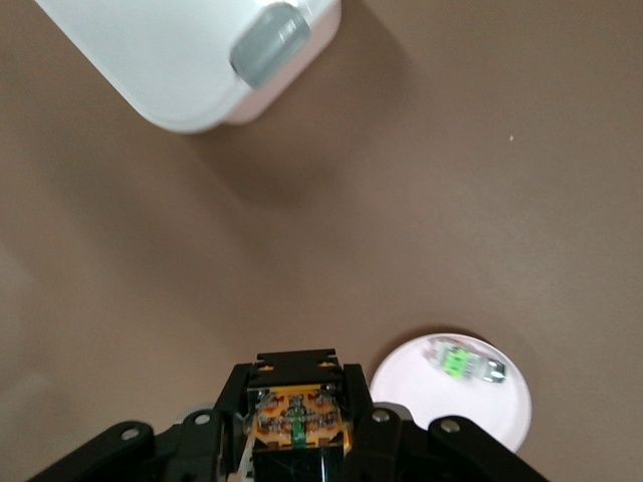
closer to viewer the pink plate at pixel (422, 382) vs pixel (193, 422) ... pixel (193, 422)
